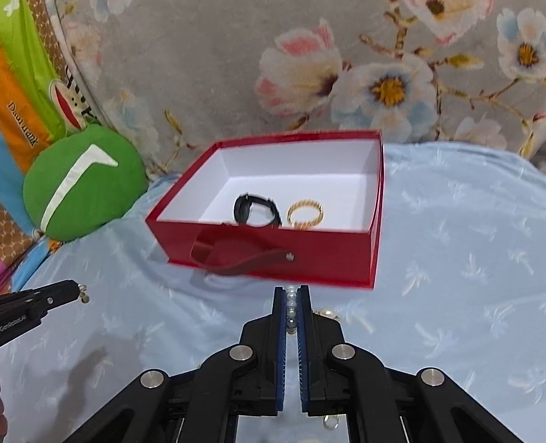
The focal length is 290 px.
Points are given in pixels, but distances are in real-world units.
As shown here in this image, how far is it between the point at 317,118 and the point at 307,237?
0.339 m

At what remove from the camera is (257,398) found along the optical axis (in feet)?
0.214

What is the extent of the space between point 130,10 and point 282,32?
34.0 centimetres

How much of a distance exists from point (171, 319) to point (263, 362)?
31.0 centimetres

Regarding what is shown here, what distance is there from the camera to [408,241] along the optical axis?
37.8cm

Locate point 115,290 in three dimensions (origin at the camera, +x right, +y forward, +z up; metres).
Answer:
(-0.263, 0.416, -0.112)

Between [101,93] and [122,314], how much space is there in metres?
0.572

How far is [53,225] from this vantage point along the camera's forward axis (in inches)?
22.54

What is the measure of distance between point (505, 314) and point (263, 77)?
1.803 feet

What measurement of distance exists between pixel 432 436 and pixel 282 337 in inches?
2.26

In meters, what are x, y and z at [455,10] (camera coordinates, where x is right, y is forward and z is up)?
(0.304, 0.316, 0.370)

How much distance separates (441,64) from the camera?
0.401m

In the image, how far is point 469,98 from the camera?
16.73 inches

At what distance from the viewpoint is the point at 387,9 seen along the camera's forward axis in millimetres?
358

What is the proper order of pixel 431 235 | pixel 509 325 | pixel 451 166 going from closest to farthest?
1. pixel 509 325
2. pixel 431 235
3. pixel 451 166

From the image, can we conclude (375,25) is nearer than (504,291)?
No

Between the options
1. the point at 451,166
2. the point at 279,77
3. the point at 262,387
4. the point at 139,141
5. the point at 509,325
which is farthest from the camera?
the point at 139,141

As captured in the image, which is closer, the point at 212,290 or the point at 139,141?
the point at 212,290

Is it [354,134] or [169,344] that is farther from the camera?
[354,134]

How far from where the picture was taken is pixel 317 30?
417 mm

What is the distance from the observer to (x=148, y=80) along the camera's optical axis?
548mm

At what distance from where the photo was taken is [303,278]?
0.362m

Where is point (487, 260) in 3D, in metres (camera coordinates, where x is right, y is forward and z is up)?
(0.290, 0.307, -0.053)
